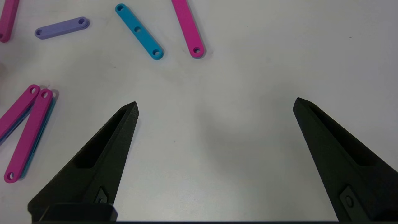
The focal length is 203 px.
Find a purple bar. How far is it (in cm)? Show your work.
Position in the image: (61, 27)
Endpoints: (35, 35), (89, 21)
Span in pixels = sqrt((89 - 35)**2 + (35 - 21)**2) = 56 px
Actual span ~ 9.0 cm
Depth = focal length * actual span / span in pixels = 203 * 9.0 / 56 = 32.6 cm
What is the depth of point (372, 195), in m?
0.065
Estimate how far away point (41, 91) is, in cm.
28.2
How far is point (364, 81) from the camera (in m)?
0.246
